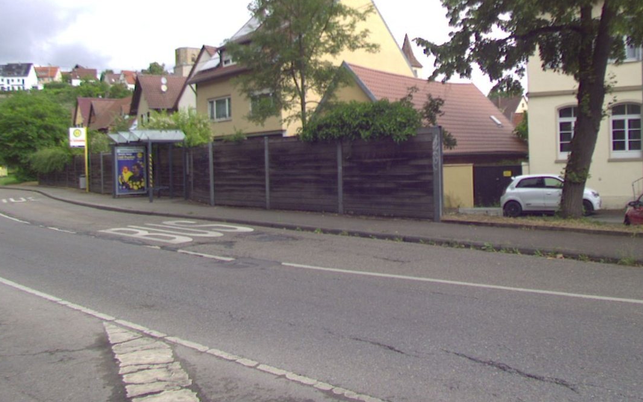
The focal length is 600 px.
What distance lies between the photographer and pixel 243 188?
18.5 m

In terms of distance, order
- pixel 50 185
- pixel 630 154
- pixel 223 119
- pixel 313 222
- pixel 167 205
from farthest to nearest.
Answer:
pixel 50 185 → pixel 223 119 → pixel 630 154 → pixel 167 205 → pixel 313 222

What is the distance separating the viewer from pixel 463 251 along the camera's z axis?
33.1ft

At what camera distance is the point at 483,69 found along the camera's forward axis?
51.7 ft

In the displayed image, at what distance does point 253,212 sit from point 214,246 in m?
5.51

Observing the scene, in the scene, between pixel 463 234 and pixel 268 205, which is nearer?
pixel 463 234

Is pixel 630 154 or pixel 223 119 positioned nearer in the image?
pixel 630 154

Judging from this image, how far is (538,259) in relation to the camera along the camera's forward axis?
9.02 meters

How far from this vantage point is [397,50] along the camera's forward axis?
131 feet

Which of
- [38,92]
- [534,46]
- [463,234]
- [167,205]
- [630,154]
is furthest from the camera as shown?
[38,92]

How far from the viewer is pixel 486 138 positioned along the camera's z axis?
33.0 metres

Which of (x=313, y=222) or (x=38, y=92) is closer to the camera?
(x=313, y=222)

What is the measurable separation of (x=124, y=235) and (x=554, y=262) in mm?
9824

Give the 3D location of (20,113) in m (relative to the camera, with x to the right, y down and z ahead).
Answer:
(-23.56, -6.67, 47.22)

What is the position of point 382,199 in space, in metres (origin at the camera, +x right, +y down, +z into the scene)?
(1.47, -0.05, 14.41)

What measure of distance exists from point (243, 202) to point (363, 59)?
2117 centimetres

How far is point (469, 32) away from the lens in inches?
583

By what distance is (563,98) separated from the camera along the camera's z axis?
23924 millimetres

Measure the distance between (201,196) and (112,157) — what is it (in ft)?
33.1

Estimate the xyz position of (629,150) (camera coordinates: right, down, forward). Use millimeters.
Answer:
(12137, -1936, 23374)

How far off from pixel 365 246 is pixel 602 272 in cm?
420

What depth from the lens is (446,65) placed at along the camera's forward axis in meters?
14.8

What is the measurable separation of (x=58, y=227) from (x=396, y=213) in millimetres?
9565
